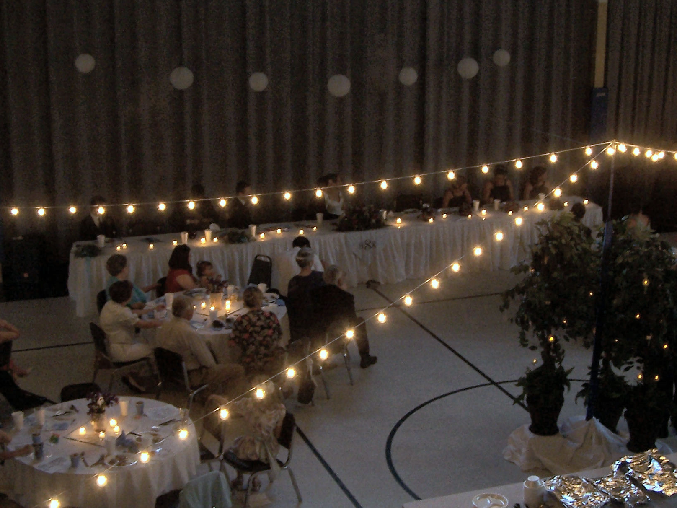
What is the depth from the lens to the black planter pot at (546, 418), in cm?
655.5
